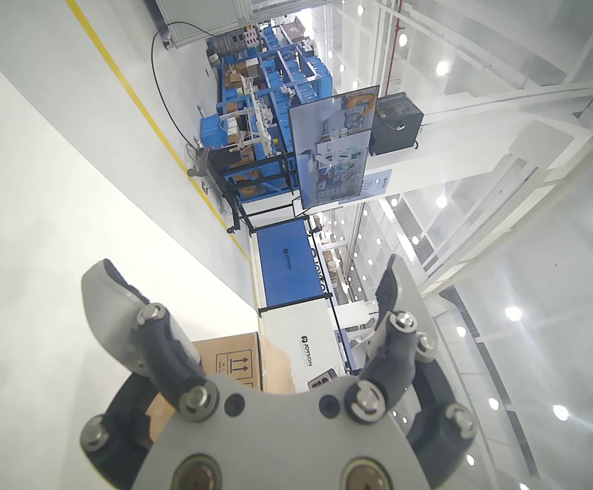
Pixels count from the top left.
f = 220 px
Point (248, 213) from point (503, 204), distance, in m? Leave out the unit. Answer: 4.26
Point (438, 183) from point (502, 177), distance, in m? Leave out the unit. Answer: 1.05
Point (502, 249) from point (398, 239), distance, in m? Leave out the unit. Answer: 1.98
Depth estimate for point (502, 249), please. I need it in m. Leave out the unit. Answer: 3.85
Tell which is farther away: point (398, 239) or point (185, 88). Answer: point (398, 239)
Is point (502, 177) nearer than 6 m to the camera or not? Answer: Yes
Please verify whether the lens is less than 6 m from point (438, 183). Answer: Yes
